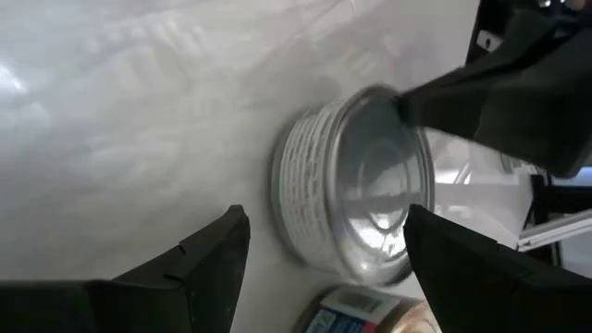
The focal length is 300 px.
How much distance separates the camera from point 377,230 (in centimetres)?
12.9

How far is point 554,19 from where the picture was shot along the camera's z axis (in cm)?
14.2

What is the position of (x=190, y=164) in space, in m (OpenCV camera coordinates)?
(-0.039, -0.002, 0.108)

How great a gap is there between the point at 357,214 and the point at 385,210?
1.9 cm

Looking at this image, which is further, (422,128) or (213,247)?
(422,128)

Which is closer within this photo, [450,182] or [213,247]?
[213,247]

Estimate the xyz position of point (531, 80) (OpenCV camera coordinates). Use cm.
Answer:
(10.3, -3.9, 13.1)

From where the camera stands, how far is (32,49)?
79mm

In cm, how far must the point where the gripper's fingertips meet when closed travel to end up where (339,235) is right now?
1.0

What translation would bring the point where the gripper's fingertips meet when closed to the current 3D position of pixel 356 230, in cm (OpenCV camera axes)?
(1.3, 0.6, 1.1)

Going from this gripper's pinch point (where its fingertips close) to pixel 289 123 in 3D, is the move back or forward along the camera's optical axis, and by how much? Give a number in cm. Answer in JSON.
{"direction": "forward", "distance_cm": 3.0}

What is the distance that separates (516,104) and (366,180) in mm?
80

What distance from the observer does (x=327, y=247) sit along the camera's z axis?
0.383 ft

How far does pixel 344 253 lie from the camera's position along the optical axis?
116mm

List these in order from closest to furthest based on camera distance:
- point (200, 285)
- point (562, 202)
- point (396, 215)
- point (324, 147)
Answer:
point (200, 285), point (324, 147), point (396, 215), point (562, 202)

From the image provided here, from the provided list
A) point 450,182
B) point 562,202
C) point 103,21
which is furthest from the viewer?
point 562,202

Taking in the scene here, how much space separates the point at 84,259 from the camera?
8.7cm

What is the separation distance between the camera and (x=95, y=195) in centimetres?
8.9

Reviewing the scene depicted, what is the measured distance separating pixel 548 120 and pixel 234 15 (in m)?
0.146

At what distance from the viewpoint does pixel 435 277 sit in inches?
3.34

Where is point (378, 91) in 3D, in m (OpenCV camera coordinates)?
(0.037, -0.036, 0.138)

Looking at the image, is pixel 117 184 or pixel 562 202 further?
pixel 562 202

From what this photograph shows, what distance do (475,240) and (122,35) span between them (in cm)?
11.8

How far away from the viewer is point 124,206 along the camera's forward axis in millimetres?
94

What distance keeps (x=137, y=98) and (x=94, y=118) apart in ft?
0.046

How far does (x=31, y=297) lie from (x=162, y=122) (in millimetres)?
74

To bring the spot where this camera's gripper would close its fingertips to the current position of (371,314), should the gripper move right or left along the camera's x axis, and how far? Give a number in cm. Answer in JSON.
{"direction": "right", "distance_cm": 2.1}
